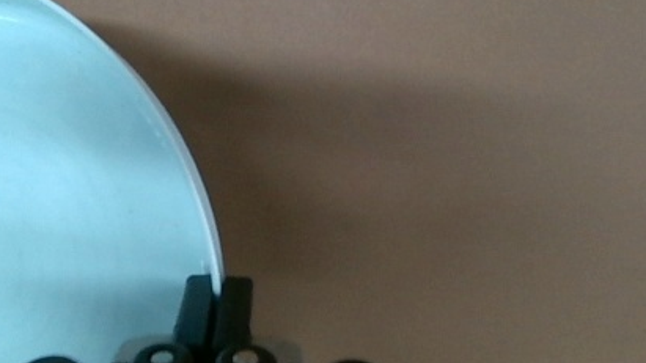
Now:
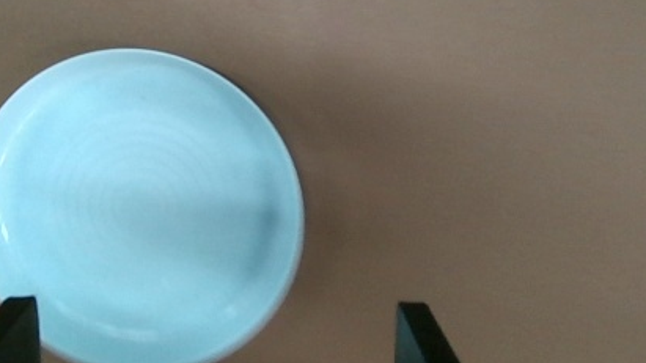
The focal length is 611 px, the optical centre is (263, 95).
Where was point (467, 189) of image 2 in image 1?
[326, 6]
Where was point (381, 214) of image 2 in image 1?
[227, 51]
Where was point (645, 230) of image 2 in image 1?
[543, 30]
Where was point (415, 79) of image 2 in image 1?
out of view
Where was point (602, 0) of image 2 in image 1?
out of view
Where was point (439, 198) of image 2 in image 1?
[294, 22]
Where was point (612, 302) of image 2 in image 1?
[517, 124]
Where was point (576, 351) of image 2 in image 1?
[483, 190]
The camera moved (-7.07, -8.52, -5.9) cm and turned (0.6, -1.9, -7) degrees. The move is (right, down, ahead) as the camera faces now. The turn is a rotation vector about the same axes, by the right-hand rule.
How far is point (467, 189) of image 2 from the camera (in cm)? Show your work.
Same point in image 1: (326, 6)
Lens distortion: small
With the camera's turn undone = (326, 6) rotated by (-0.6, 1.9, 7) degrees = (356, 22)
Shift in y = 22 - 189 = -167 px
Pixels from centre = 22 - 95 = -73 px
Depth = (focal length · move down - pixels from centre · move ahead) / shift = (611 · (-8.52) - (-73) · (-5.9)) / (-167) = (-5205.72 - 430.7) / (-167) = -5636.42 / (-167) = 33.8 cm
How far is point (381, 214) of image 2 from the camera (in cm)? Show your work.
Same point in image 1: (227, 51)
Lens distortion: small
With the camera's turn undone = (227, 51) rotated by (-0.6, 1.9, 7) degrees = (252, 55)
Shift in y = 55 - 214 = -159 px
Pixels from centre = 55 - 95 = -40 px
Depth = (focal length · move down - pixels from centre · move ahead) / shift = (611 · (-8.52) - (-40) · (-5.9)) / (-159) = (-5205.72 - 236) / (-159) = -5441.72 / (-159) = 34.2 cm
